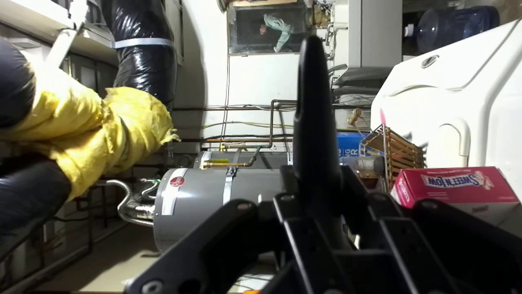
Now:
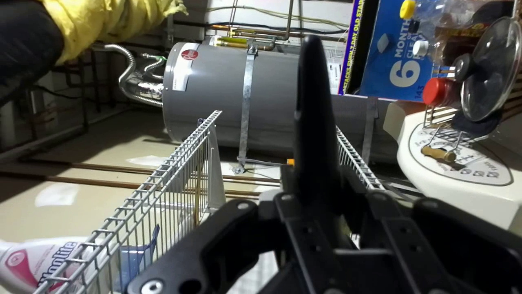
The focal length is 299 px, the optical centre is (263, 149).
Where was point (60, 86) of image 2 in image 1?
[71, 210]
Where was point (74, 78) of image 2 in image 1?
[83, 203]
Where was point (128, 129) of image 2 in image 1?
[129, 244]
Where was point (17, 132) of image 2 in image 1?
[27, 264]
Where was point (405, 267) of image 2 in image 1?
on the gripper
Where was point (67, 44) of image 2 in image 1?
[73, 188]
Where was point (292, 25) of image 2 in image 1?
[274, 133]
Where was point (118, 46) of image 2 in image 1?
[117, 181]
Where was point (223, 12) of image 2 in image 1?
[215, 128]
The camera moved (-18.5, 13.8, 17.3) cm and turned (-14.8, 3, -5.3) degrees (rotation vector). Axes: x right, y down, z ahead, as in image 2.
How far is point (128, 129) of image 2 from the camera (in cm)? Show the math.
Same point in image 1: (129, 244)
Lens distortion: small
Without the rotation = (129, 244) rotated by (14.8, -3, 5.3) degrees = (111, 152)
Disparity in y = 152 − 129 = 23 px
Pixels from centre = 152 − 149 = 3 px
Depth = (focal length × move down − pixels from centre × move ahead) / disparity = (299 × 13.8 − 3 × 17.3) / 23 = (4126.2 − 51.9) / 23 = 4074.3 / 23 = 177.1 cm
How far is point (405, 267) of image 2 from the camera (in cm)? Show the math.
Same point in image 1: it moves with the camera, so can't triangulate
Estimated depth ≈ 8.0 cm
